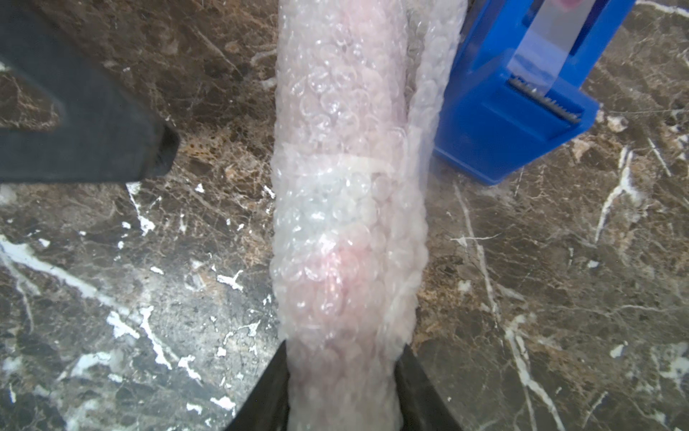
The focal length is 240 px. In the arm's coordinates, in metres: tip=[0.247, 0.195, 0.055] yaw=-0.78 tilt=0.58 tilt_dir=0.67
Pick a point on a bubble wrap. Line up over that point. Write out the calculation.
Bubble wrap: pixel (352, 150)
Going straight down, the gripper lands at: (344, 352)
Error right in the picture ~ 0.002 m
Error up in the picture ~ 0.072 m
Picture right, in the arm's axes = (cos(yaw), sin(yaw)) = (cos(-0.78), sin(-0.78)) = (0.711, -0.703)
Picture up, in the arm's axes = (-sin(yaw), cos(yaw)) = (0.703, 0.711)
Move = error right * picture right + error up * picture up = 0.002 * (0.711, -0.703) + 0.072 * (0.703, 0.711) = (0.052, 0.050) m
Target = tip + move = (0.247, 0.195) + (0.052, 0.050) = (0.299, 0.245) m
Distance to move = sqrt(0.052**2 + 0.050**2) = 0.072 m
Lined up before the move (within 0.02 m)? 0.072 >= 0.02, so no
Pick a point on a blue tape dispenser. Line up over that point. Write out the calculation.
Blue tape dispenser: pixel (518, 106)
Going straight down, the gripper lands at: (344, 352)
Error right in the picture ~ 0.071 m
Error up in the picture ~ 0.093 m
Picture right, in the arm's axes = (cos(yaw), sin(yaw)) = (cos(-0.78), sin(-0.78)) = (0.711, -0.703)
Picture up, in the arm's axes = (-sin(yaw), cos(yaw)) = (0.703, 0.711)
Move = error right * picture right + error up * picture up = 0.071 * (0.711, -0.703) + 0.093 * (0.703, 0.711) = (0.116, 0.016) m
Target = tip + move = (0.247, 0.195) + (0.116, 0.016) = (0.363, 0.211) m
Distance to move = sqrt(0.116**2 + 0.016**2) = 0.117 m
Lined up before the move (within 0.02 m)? 0.117 >= 0.02, so no
